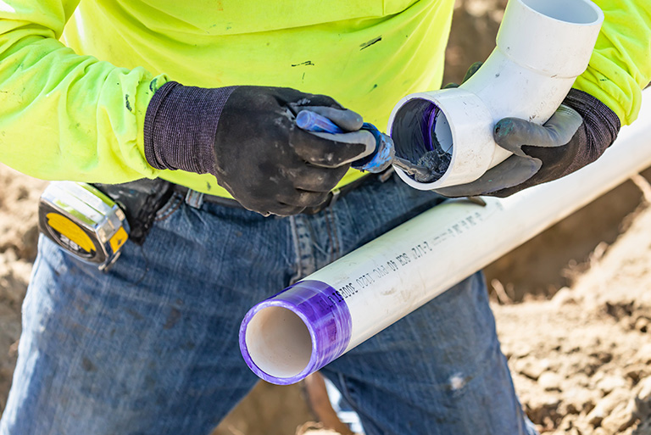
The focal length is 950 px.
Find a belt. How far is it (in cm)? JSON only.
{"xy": [162, 191], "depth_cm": 89.0}
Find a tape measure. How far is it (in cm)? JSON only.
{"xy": [83, 222], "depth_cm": 87.5}
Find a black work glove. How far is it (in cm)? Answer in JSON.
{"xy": [254, 143], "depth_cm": 68.8}
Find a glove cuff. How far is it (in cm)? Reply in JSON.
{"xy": [183, 127], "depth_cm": 70.9}
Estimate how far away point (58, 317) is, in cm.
90.7
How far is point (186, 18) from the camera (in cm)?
77.5
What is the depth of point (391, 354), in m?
0.94
